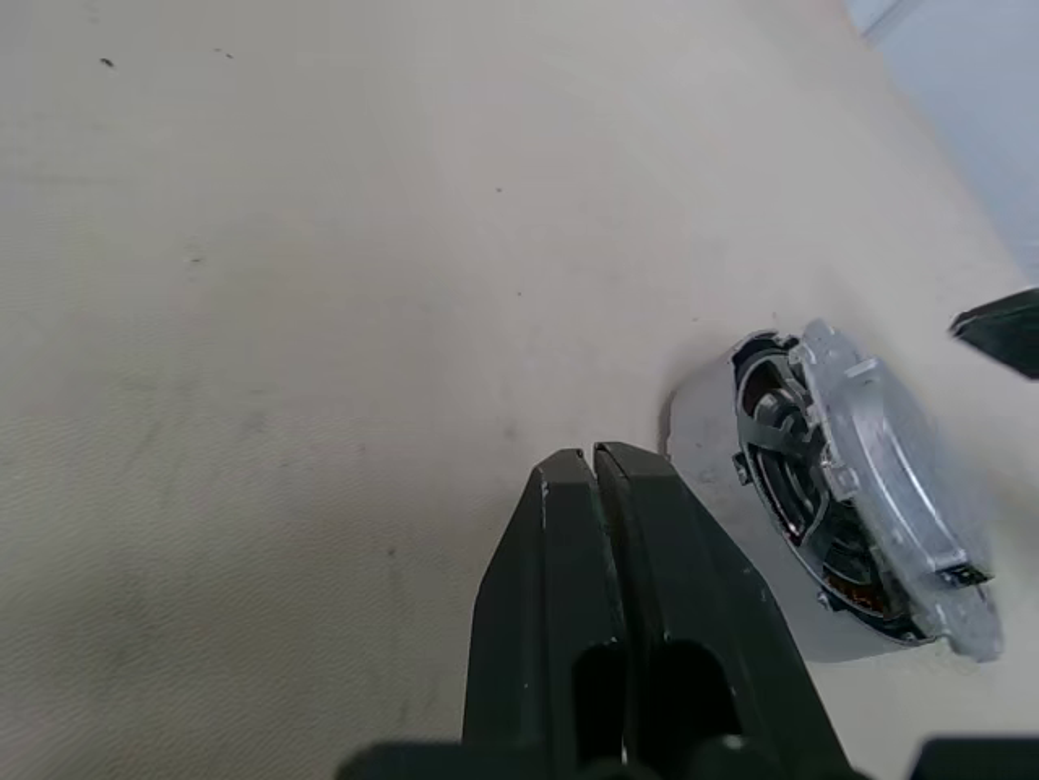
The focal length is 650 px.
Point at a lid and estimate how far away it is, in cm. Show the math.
Location: (888, 463)
Endpoints: (805, 330), (1000, 631)
Size in the image = sqrt((1000 - 805)^2 + (631 - 330)^2) = 359 px
Physical size ≈ 7.7 cm
Distance = focal length * physical size / size in the image = 650 * 7.7 / 359 = 13.9 cm
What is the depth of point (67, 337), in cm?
10.3
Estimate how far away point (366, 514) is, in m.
0.116
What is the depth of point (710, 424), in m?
0.160
